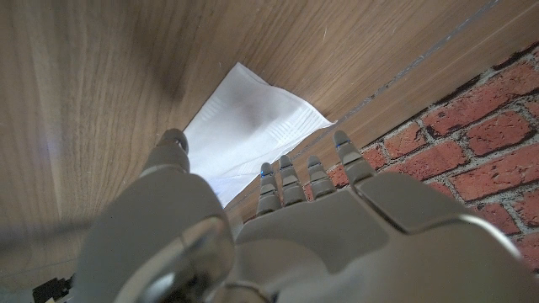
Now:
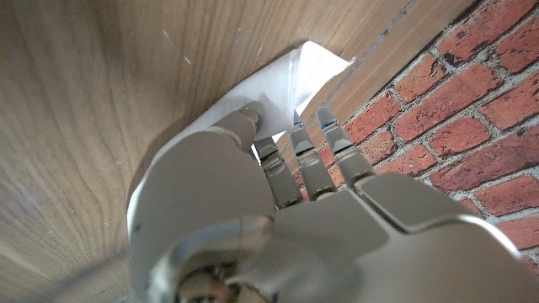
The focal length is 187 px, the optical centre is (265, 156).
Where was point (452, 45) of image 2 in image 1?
[434, 120]
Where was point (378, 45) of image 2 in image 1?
[367, 104]
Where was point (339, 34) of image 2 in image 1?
[334, 88]
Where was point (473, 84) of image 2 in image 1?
[447, 157]
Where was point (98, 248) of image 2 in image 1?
[106, 203]
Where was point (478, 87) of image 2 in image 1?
[450, 160]
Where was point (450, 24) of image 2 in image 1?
[434, 104]
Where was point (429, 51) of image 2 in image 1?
[416, 121]
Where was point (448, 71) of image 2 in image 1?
[428, 140]
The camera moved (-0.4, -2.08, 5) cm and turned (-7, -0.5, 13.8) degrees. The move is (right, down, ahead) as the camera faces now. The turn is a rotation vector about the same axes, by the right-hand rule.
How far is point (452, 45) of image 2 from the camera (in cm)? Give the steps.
Same point in image 1: (434, 120)
Lens distortion: small, but non-square pixels can throw off triangulation
Depth by eye ≈ 37.5 cm
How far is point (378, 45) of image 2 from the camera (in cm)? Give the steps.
Same point in image 1: (367, 104)
Lens distortion: small, but non-square pixels can throw off triangulation
Depth by eye ≈ 25.0 cm
